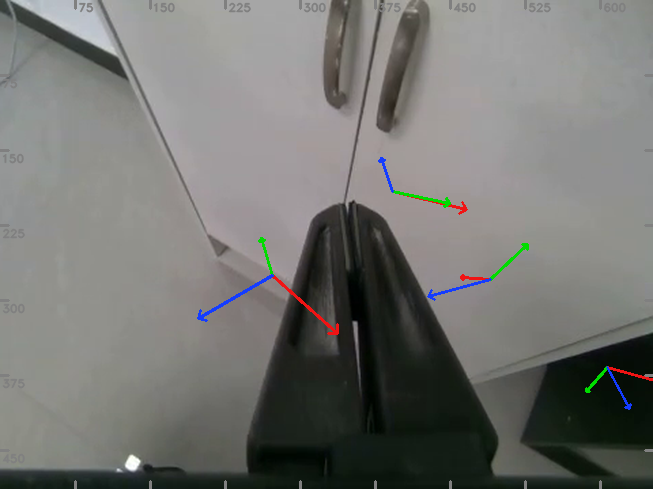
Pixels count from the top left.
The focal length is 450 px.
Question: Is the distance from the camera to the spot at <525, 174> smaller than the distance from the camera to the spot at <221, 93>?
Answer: yes

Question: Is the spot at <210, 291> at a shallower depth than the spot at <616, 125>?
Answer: no

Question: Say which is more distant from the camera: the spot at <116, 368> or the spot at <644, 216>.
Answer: the spot at <116, 368>

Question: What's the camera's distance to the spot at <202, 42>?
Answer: 39.3 cm

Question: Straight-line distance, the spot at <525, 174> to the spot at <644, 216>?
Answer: 8.0 cm

